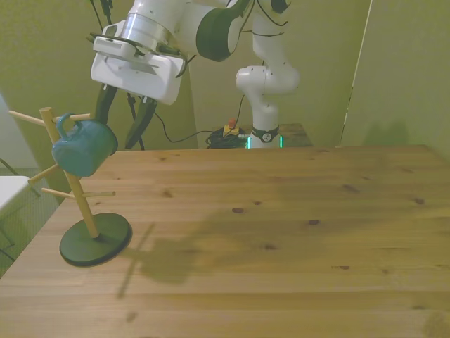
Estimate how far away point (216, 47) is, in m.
0.533
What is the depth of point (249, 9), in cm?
61.9
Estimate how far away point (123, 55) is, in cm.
50.9
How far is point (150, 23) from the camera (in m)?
0.470
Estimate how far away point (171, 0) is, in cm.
47.8
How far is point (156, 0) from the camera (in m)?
0.469
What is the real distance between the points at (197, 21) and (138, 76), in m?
0.159
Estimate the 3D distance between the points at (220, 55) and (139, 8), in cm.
16.5
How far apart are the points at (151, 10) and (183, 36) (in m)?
0.090
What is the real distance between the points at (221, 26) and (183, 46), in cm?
9.8
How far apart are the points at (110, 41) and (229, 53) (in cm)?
22.6
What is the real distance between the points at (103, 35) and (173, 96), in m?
0.189
